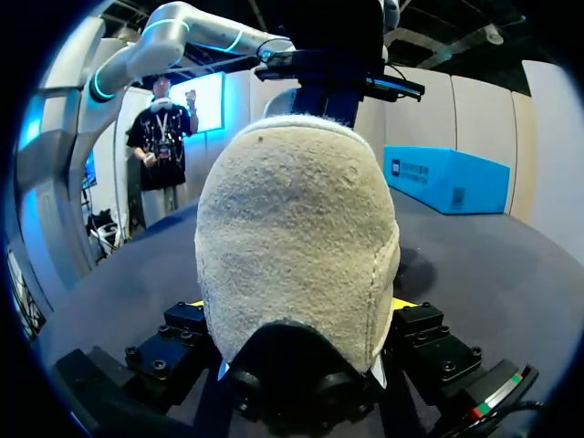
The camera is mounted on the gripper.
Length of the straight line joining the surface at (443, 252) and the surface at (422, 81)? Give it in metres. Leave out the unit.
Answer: 2.065
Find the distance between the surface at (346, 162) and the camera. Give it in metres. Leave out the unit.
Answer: 0.054
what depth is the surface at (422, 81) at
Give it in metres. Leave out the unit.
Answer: 1.252
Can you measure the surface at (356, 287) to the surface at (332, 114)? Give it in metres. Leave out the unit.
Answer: 0.113
